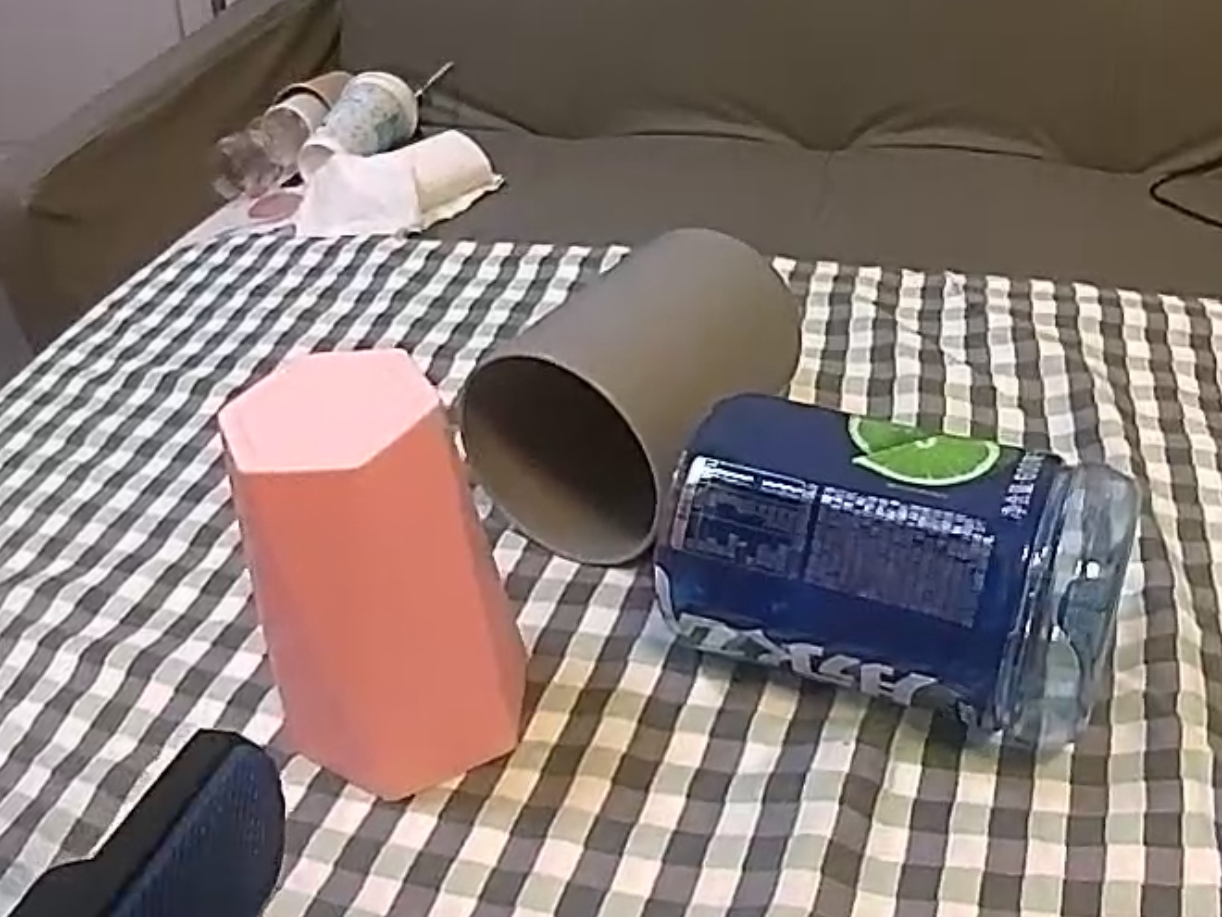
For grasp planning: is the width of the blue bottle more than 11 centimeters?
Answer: no
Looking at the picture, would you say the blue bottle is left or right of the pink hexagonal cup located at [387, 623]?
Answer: right
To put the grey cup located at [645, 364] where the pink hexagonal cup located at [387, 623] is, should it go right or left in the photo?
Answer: left
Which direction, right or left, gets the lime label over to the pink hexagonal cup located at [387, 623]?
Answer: left
